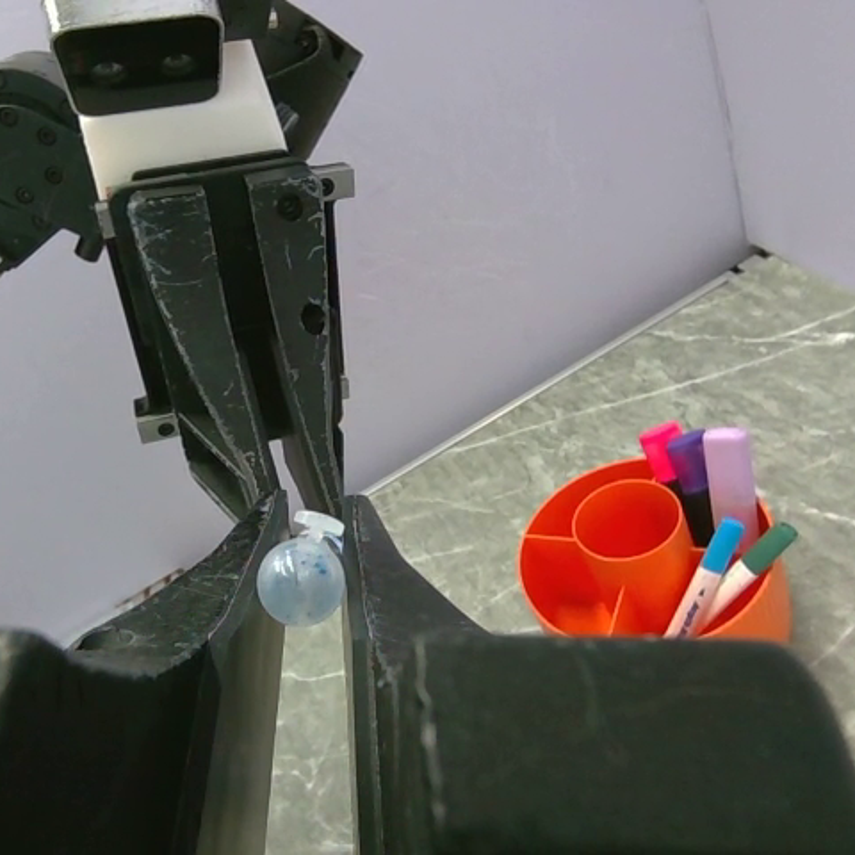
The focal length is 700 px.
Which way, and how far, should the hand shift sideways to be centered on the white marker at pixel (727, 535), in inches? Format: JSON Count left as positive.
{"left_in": -8.6}
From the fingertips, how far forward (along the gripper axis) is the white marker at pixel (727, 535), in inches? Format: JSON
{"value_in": 4.6}
